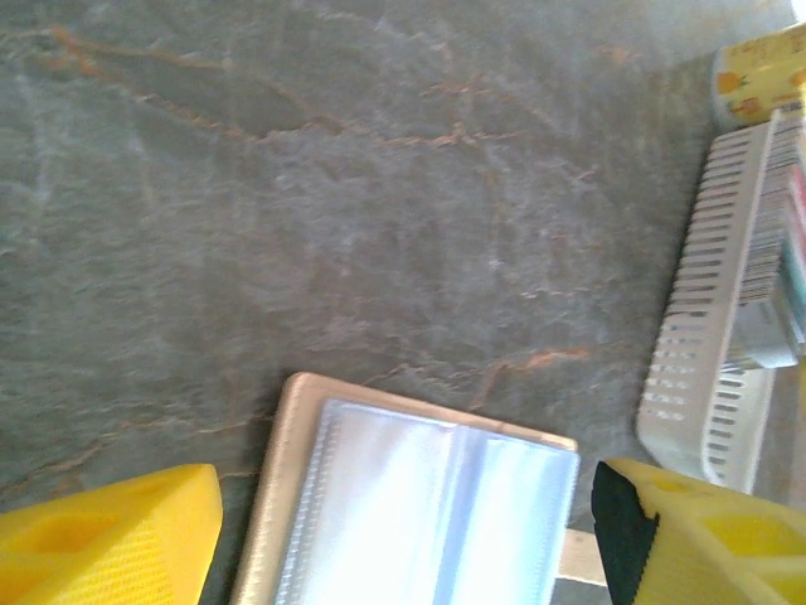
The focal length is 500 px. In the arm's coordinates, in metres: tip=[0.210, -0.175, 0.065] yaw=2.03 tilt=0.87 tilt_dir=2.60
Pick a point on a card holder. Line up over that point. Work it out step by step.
Card holder: pixel (421, 509)
Where the gripper would land: (274, 436)
Offset right in the picture ≈ 0.051 m
Offset up in the picture ≈ -0.034 m
Picture right, in the arm's axes = (cos(yaw), sin(yaw)) = (cos(2.03), sin(2.03)) = (-0.443, 0.896)
Picture up, in the arm's axes = (-sin(yaw), cos(yaw)) = (-0.896, -0.443)
Move = offset right × picture right + offset up × picture up = 0.051 × (-0.443, 0.896) + (-0.034) × (-0.896, -0.443) = (0.008, 0.061) m
Goal = tip + move = (0.210, -0.175) + (0.008, 0.061) = (0.218, -0.114) m
Distance to move = √(0.008² + 0.061²) = 0.062 m
Lined up to begin with (within 0.02 m)? 0.062 ≥ 0.02, so no
